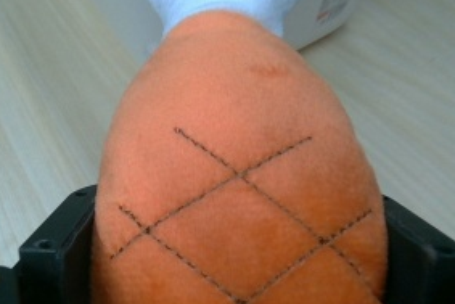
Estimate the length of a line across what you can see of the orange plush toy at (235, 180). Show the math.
Physical size ~ 5.9 cm
Edge pixels: (100, 180), (375, 180)
Size in the image = 375 - 100 = 275 px
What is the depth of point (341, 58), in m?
0.256
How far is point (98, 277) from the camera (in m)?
0.074
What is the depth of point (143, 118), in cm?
7.3
